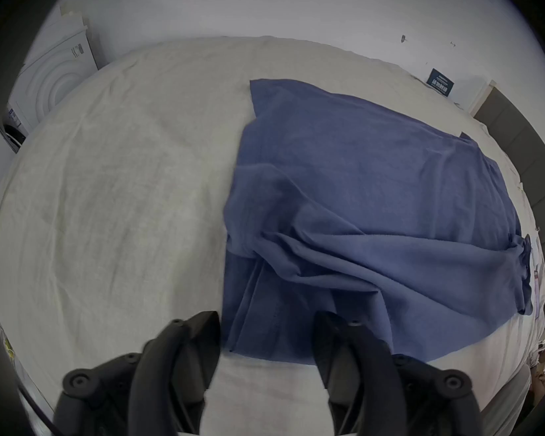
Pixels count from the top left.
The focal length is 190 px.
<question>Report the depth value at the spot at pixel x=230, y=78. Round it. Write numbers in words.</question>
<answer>Ten inches</answer>
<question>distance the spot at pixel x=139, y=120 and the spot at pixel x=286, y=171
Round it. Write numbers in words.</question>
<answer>Eight inches</answer>
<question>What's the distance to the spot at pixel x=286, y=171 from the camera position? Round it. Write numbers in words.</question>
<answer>Six inches</answer>
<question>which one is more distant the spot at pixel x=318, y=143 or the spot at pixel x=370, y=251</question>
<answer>The spot at pixel x=318, y=143</answer>
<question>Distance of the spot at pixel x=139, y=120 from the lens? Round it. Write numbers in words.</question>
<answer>Seven inches</answer>
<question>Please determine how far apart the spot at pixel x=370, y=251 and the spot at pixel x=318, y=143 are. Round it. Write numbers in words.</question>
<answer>Five inches</answer>
